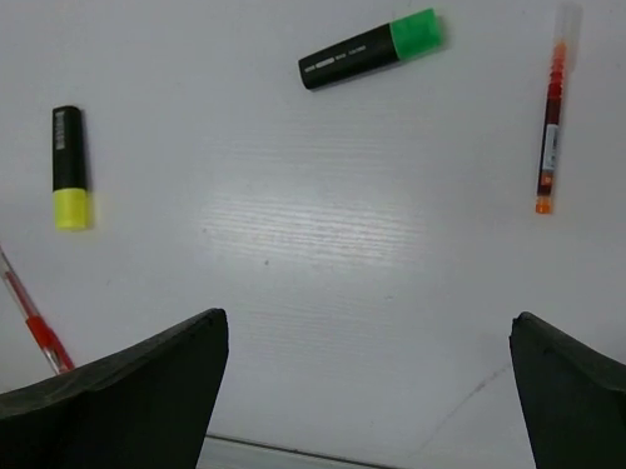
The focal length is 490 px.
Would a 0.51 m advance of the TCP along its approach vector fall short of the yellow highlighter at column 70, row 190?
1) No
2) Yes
1) No

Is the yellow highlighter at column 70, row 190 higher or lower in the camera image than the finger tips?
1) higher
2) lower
1) higher

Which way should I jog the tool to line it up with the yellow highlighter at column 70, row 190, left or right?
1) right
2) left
2) left

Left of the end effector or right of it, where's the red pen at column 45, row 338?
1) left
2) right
1) left

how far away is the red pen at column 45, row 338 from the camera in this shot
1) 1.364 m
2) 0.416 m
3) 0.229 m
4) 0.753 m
2) 0.416 m

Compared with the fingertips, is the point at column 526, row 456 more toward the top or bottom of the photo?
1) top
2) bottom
2) bottom

